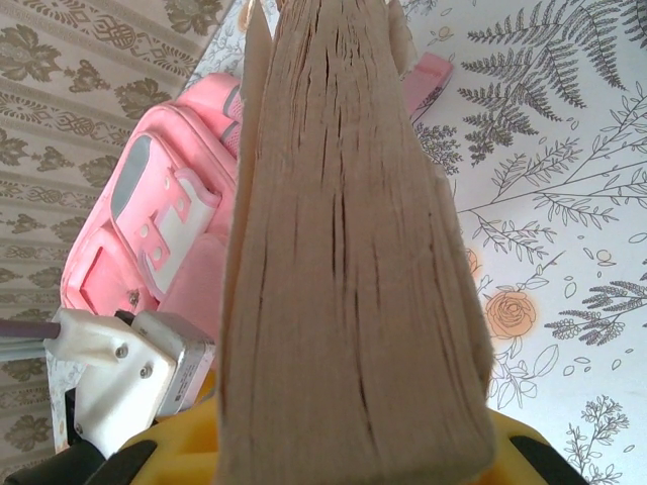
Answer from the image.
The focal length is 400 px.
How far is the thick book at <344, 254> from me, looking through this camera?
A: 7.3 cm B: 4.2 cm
A
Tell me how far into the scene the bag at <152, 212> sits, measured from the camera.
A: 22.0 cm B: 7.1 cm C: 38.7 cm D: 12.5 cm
C
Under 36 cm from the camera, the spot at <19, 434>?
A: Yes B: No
B
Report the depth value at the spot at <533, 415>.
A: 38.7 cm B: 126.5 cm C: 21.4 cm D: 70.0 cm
C
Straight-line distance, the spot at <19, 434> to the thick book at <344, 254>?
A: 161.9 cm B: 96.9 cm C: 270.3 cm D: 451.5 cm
B
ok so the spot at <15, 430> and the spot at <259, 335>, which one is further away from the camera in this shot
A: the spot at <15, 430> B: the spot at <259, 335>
A
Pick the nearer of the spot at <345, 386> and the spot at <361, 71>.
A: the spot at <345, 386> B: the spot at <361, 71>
A
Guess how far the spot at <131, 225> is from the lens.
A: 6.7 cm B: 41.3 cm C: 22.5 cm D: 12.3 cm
B
